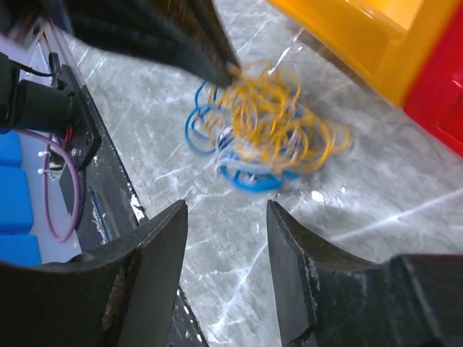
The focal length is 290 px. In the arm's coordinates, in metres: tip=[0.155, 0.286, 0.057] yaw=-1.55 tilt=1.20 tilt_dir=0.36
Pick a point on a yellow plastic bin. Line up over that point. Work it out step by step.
Yellow plastic bin: at (385, 39)
Spot straight below the gripper: (274, 211)
Offset right in the image ~ 0.082 m
Offset up in the image ~ 0.061 m
Image right, in the arm's axes = (cos(yaw), sin(yaw)) = (cos(-1.55), sin(-1.55)) = (0.021, -1.000)
Image up, in the arm's axes = (-sin(yaw), cos(yaw)) = (1.000, 0.021)
Move = offset right * image right + offset up * image up = 0.082 * (0.021, -1.000) + 0.061 * (1.000, 0.021) = (0.063, -0.081) m
Goal = tip + move = (0.155, 0.286) + (0.063, -0.081) = (0.218, 0.205) m
Length of the move = sqrt(0.063**2 + (-0.081)**2) = 0.103 m
Lined up to begin with (within 0.02 m)? 0.103 >= 0.02, so no
